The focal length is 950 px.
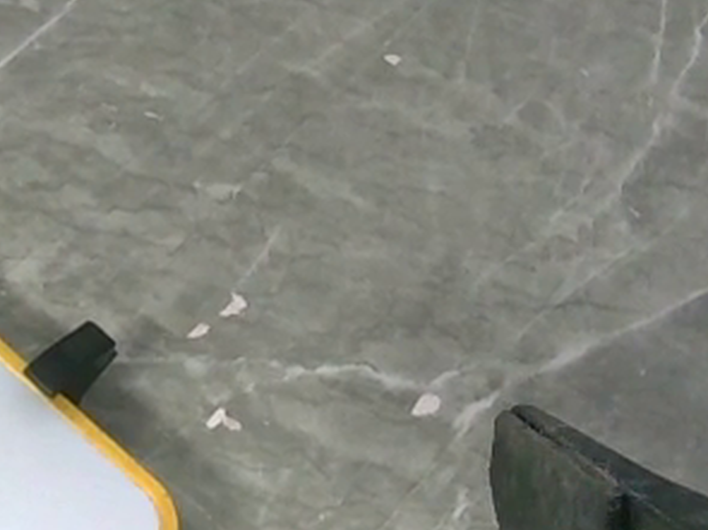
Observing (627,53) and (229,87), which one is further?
(627,53)

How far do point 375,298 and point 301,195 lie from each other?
0.047 m

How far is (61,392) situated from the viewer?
295 mm

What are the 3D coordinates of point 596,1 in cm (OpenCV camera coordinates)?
(9.5, -10.4, 39.1)

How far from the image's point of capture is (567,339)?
356 mm

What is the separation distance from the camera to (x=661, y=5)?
0.394 metres

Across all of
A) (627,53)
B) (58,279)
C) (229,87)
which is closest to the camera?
(58,279)

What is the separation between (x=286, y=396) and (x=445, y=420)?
57mm

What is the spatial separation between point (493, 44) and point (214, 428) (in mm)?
184

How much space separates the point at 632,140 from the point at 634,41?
41 millimetres

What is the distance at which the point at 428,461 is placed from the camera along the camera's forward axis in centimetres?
33.7

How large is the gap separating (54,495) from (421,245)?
16.0cm

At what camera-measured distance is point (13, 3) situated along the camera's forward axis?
35.6 centimetres

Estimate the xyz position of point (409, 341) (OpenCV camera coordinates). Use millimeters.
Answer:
(19, 28, 346)

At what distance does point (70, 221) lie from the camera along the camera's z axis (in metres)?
0.339

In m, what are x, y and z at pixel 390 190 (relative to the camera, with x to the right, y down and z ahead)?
(0.013, -0.028, 0.359)

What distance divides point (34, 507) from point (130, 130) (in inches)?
5.78

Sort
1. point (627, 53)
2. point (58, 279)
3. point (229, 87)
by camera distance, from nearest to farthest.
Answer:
point (58, 279)
point (229, 87)
point (627, 53)

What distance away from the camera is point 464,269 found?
35.6cm

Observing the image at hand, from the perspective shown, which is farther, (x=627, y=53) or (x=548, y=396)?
(x=627, y=53)

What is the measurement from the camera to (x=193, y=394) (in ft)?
1.084

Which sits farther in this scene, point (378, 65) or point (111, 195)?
point (378, 65)

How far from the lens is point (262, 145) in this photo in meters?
0.356
